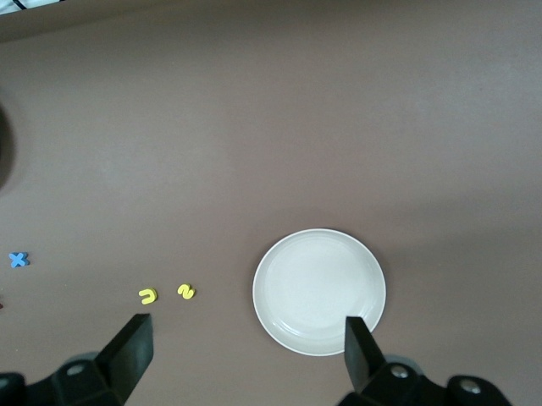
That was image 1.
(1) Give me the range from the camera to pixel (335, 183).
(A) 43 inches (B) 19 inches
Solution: (B) 19 inches
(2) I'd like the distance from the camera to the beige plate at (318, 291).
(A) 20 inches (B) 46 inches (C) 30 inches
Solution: (A) 20 inches
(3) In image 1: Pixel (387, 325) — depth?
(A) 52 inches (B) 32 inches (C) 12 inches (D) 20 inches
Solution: (D) 20 inches
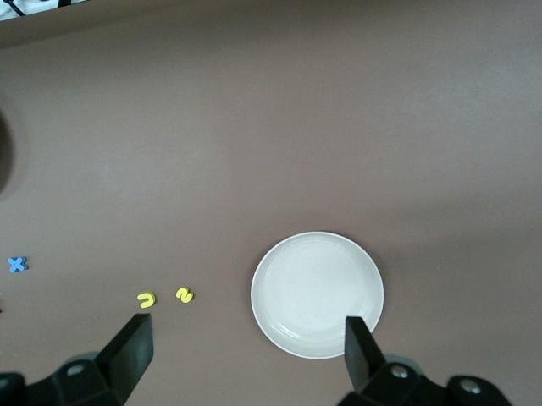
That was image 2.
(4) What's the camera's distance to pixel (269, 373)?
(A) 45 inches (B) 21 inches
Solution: (B) 21 inches
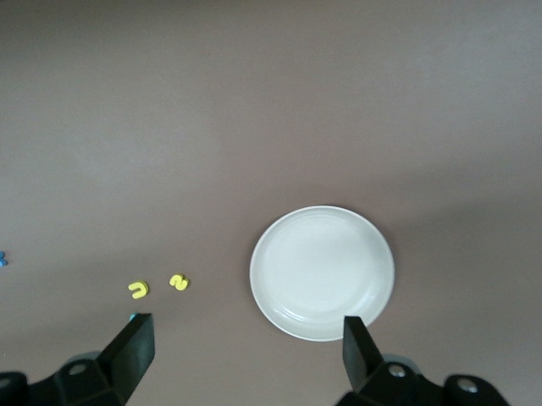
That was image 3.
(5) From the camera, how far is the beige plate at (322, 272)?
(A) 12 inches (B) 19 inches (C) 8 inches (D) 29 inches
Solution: (B) 19 inches
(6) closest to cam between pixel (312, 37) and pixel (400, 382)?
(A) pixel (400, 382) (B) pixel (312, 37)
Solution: (A) pixel (400, 382)
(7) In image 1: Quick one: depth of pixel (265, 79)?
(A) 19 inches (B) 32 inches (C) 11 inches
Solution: (A) 19 inches
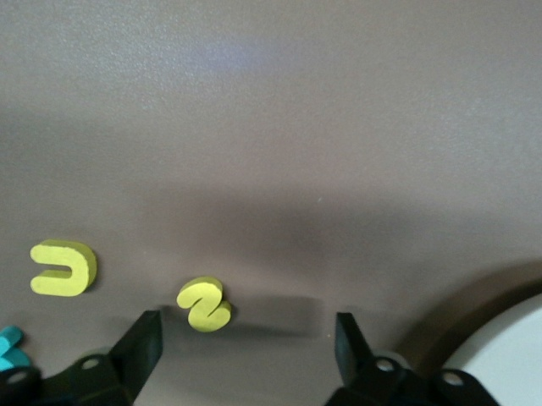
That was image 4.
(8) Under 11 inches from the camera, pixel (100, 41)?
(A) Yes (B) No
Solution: (A) Yes
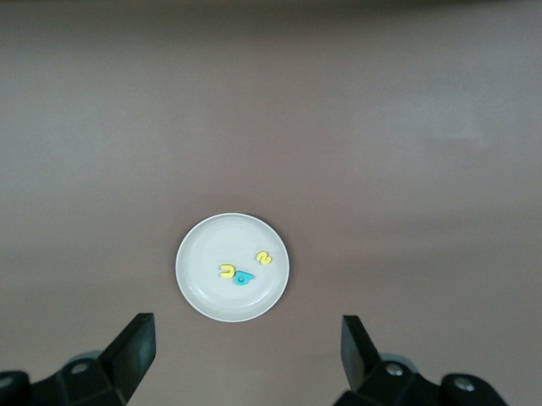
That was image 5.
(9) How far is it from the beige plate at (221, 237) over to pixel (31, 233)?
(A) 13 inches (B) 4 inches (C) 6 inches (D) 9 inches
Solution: (A) 13 inches
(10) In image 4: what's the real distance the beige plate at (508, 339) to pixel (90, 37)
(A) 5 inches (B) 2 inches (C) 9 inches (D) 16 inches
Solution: (C) 9 inches
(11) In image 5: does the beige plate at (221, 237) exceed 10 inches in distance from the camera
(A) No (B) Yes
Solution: (B) Yes
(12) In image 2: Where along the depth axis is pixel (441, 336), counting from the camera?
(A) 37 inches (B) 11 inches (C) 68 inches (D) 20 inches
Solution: (D) 20 inches
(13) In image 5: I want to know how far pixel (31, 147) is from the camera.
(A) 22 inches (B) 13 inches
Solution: (A) 22 inches
